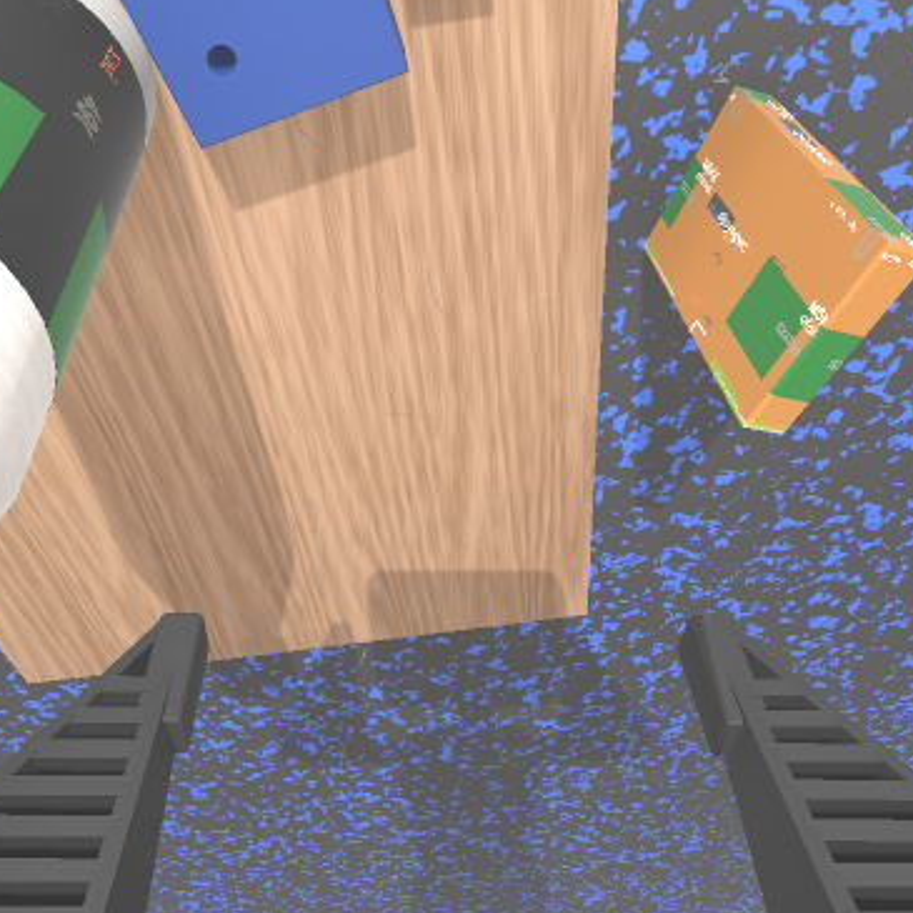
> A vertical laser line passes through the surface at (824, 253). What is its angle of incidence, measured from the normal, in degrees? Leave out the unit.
90
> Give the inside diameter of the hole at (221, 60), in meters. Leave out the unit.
0.006
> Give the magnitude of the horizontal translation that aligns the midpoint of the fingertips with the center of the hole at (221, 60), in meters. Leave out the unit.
0.069
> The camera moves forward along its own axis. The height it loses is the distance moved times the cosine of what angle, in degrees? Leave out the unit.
47
